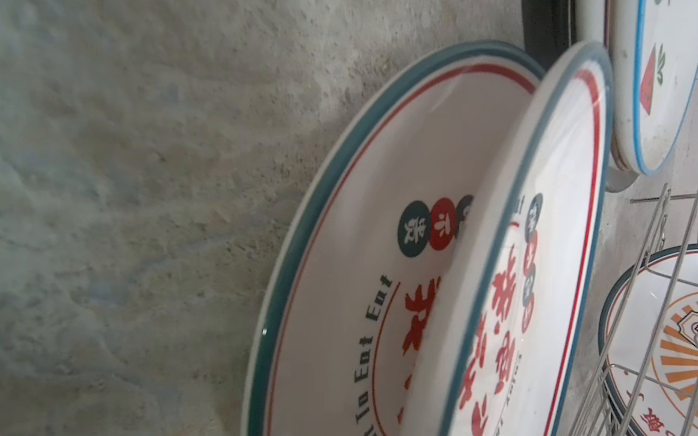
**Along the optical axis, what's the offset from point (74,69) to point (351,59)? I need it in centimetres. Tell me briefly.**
The depth of point (351,59) exceeds that of point (74,69) by 4.1 centimetres.

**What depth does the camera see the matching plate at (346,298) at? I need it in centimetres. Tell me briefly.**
The camera is separated from the matching plate at (346,298) by 11.7 centimetres.

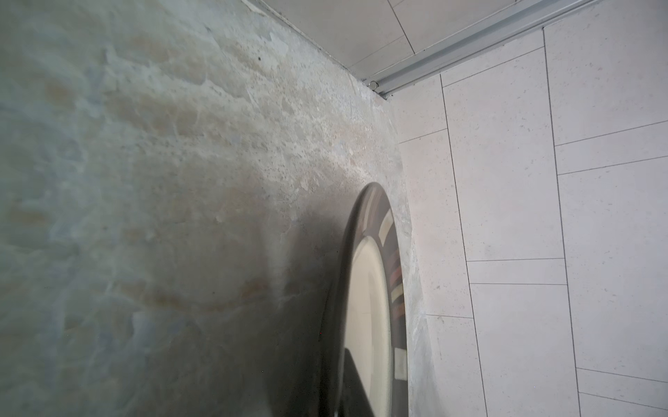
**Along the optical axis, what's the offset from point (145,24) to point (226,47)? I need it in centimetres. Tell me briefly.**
The depth of point (226,47) exceeds that of point (145,24) by 3.0 centimetres.

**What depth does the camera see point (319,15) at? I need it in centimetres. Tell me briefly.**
The camera is separated from point (319,15) by 24.9 centimetres.

